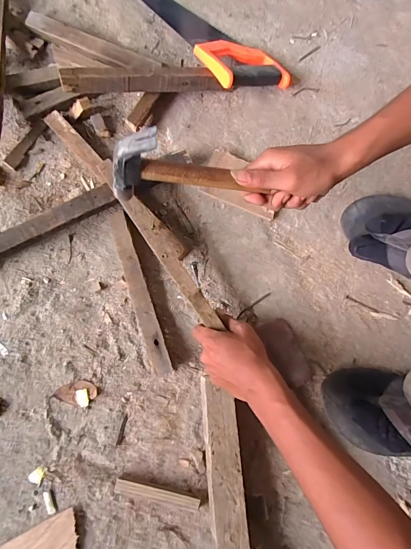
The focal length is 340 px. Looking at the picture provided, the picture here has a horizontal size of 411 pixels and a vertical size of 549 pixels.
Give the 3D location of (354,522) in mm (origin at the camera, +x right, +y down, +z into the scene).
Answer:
(124, 205, 285)

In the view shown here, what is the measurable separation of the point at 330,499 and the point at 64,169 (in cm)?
58.7

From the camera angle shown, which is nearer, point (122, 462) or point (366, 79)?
point (122, 462)

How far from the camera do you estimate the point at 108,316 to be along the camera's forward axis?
0.534 metres

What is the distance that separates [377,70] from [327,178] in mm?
396

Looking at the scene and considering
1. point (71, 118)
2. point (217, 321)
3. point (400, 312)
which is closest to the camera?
point (217, 321)

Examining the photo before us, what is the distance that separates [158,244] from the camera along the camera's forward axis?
0.485 m

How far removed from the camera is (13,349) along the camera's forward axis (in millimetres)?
519

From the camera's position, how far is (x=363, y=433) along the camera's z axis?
46.7cm

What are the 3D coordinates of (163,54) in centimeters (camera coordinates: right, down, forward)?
(-7.6, -39.8, 59.9)

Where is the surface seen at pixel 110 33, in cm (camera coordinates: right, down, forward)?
(-17.8, -45.0, 61.4)

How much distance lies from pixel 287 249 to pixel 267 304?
9.6cm

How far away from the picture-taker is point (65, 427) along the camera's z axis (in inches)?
19.86

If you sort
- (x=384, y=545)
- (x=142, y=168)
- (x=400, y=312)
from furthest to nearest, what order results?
(x=400, y=312), (x=142, y=168), (x=384, y=545)

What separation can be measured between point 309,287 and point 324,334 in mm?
75

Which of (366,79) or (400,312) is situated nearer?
(400,312)

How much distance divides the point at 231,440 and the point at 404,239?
37.9 centimetres

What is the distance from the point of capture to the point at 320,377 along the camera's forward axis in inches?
19.79

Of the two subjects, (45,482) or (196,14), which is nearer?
(45,482)

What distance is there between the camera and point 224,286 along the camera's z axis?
1.770 ft

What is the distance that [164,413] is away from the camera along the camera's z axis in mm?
511

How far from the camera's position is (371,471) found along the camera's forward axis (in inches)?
19.00

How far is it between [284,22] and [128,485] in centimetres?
81.5
